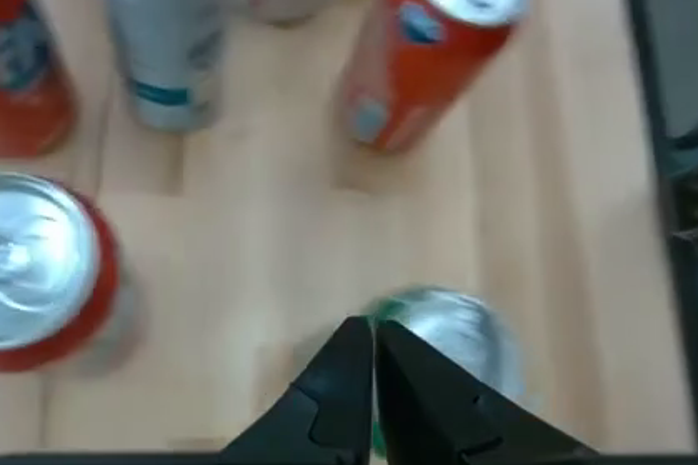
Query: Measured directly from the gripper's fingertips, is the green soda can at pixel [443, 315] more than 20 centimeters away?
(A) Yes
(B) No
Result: B
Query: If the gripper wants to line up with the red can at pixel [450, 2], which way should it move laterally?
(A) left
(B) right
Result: B
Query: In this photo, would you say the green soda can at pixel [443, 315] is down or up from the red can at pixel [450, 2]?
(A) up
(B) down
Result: B
